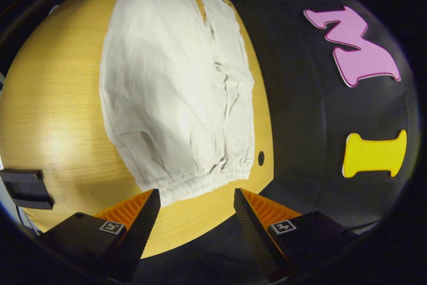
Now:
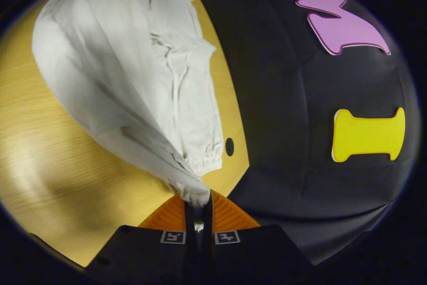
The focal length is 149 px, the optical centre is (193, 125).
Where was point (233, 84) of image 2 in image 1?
[267, 107]
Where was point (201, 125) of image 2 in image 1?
[242, 139]
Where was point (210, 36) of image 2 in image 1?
[250, 63]
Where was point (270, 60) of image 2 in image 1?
[299, 89]
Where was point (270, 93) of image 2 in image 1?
[297, 117]
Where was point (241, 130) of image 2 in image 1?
[271, 146]
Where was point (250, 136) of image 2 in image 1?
[277, 154]
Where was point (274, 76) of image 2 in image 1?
[302, 102]
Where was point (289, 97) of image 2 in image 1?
[312, 121]
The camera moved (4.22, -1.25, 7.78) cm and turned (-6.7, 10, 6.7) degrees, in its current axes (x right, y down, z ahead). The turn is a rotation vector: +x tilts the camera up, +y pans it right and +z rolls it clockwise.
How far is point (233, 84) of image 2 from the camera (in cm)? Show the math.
Match in image 1: (267, 107)
Lens distortion: too large to triangulate
Estimated depth ~ 49.1 cm
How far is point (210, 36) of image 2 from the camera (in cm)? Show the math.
Match in image 1: (250, 63)
Lens distortion: too large to triangulate
Estimated depth ~ 40.9 cm
